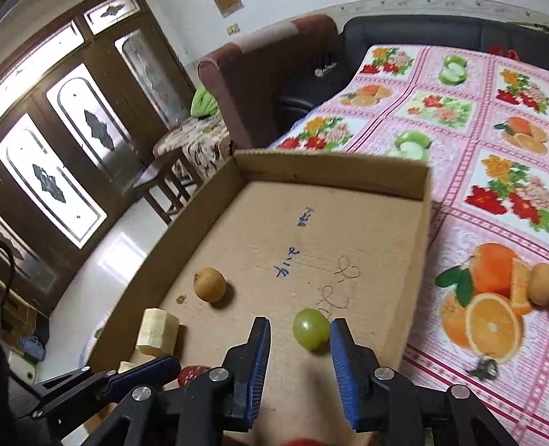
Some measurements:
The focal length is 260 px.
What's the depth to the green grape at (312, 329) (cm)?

The depth is 14 centimeters.

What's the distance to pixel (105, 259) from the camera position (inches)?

87 inches from the camera.

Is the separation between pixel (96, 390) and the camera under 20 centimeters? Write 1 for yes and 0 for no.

1

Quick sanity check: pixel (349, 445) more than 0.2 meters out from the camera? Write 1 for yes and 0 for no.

0

